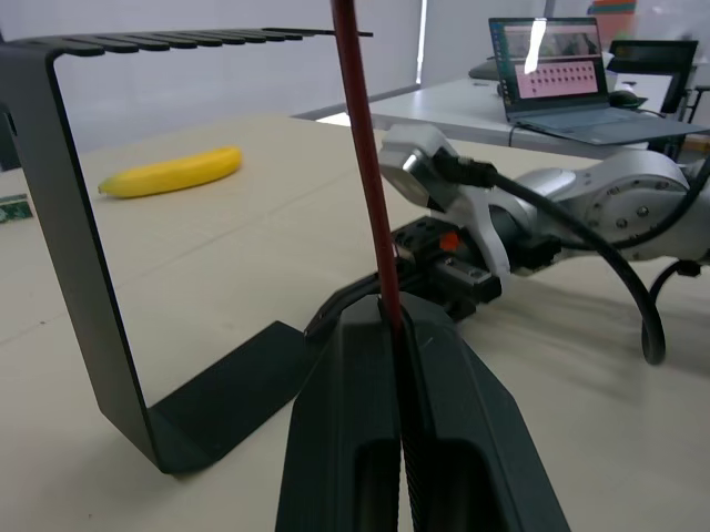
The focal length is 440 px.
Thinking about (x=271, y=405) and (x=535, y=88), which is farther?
(x=535, y=88)

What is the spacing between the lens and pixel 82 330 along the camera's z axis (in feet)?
0.588

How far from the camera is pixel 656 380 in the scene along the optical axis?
25.4 centimetres

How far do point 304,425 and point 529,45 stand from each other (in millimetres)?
1221

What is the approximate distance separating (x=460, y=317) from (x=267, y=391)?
127 mm

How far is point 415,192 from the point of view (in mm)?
241

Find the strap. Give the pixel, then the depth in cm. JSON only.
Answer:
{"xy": [366, 178], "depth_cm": 6.8}

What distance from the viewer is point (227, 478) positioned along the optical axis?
0.686 feet

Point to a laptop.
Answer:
[549,61]

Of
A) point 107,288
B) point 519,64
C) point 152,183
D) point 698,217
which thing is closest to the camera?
point 107,288

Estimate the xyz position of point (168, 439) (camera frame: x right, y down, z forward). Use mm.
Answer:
(-95, 88, 221)

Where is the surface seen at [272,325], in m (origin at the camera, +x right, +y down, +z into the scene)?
(-0.058, 0.042, 0.311)

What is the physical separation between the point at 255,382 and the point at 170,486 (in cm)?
7.4

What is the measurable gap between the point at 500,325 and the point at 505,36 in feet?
3.191

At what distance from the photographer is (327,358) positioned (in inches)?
2.80

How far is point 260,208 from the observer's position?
49.5 centimetres

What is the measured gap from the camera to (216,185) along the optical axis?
0.568 m

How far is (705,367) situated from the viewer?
262 millimetres

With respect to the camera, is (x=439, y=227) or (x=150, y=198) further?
(x=150, y=198)
